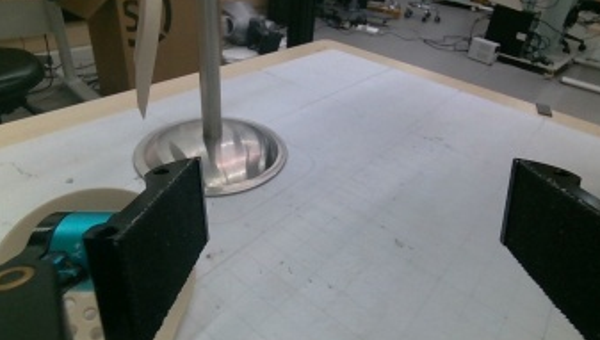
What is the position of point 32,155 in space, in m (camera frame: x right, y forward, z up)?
(-0.249, 0.370, 0.014)

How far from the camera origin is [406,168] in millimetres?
401

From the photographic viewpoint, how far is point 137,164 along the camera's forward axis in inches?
14.36

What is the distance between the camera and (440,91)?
0.596 m

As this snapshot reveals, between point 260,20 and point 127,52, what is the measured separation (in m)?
1.253

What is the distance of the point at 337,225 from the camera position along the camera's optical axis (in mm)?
320

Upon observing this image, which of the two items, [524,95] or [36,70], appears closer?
[36,70]

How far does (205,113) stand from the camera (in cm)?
36.8

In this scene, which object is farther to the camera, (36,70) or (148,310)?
(36,70)

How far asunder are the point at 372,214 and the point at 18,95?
3.492ft

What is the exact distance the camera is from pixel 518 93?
2438 mm

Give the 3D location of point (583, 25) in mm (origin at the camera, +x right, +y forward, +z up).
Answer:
(2722, 3530, 1387)

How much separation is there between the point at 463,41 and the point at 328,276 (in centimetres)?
357.2

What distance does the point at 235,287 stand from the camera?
0.262m

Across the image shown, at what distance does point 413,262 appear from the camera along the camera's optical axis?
0.292 m

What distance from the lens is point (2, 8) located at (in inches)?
63.67

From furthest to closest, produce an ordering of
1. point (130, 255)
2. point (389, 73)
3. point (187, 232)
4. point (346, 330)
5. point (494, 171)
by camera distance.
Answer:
point (389, 73)
point (494, 171)
point (346, 330)
point (187, 232)
point (130, 255)

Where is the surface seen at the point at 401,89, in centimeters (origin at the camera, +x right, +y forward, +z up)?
(15.6, 58.5, 12.3)

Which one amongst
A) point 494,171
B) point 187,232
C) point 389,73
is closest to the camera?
point 187,232

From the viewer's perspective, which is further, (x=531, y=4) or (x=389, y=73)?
(x=531, y=4)

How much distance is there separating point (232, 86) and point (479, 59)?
2.877 metres

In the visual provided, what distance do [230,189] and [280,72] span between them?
0.308m

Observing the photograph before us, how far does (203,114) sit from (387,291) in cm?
22.8
